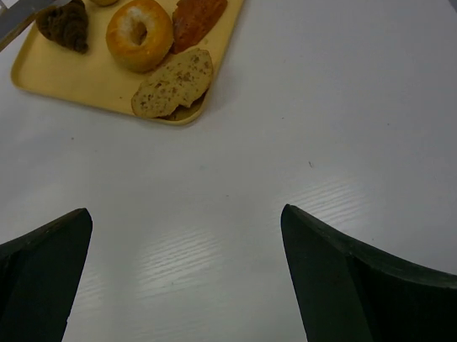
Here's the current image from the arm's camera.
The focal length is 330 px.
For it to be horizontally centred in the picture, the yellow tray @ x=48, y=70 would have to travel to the right.
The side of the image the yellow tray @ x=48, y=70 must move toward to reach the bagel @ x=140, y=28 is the right.
